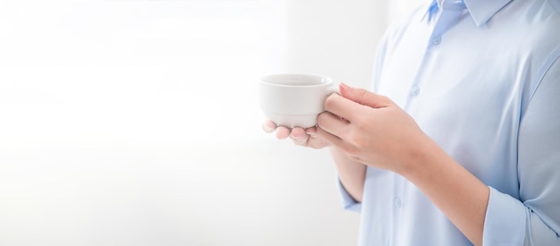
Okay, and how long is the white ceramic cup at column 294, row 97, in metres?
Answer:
0.100 metres
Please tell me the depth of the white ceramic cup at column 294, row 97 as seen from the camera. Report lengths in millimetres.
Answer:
869 millimetres
